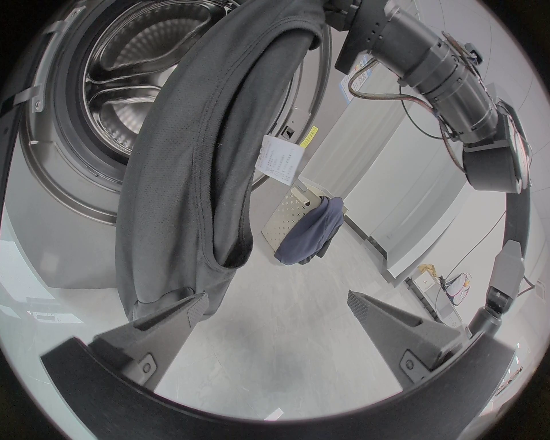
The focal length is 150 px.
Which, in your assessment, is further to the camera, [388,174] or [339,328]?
[388,174]

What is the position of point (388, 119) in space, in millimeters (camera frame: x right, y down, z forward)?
(1423, -1253, 1362)

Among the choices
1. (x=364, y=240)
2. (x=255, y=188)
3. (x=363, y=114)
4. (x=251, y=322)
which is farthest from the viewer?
(x=364, y=240)

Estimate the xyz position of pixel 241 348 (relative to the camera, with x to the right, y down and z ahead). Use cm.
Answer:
(-9.4, 35.7, 32.5)

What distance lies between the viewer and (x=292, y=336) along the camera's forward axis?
1.412ft

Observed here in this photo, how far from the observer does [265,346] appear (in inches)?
14.26

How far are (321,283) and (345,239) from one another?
1045 millimetres

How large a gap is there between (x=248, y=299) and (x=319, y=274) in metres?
0.481

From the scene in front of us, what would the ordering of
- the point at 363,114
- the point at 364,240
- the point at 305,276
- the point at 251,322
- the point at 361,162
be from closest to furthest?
1. the point at 251,322
2. the point at 305,276
3. the point at 363,114
4. the point at 361,162
5. the point at 364,240

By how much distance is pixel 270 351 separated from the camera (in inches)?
13.89

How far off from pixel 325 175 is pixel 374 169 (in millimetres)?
1168

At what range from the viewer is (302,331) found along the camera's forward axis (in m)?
0.465

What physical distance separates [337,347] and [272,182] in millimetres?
673

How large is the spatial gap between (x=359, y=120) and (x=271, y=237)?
4.610 feet

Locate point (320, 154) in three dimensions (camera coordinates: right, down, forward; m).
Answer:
(0.418, -0.600, 1.279)

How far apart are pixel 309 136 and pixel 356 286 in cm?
104.2

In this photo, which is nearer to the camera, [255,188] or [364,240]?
[255,188]

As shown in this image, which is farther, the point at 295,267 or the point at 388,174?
the point at 388,174

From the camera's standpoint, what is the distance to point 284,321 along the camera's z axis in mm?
463

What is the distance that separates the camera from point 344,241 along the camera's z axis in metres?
1.530

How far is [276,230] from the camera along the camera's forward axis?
734 millimetres

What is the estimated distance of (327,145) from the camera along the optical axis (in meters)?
1.247

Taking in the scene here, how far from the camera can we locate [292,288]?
61.6 cm
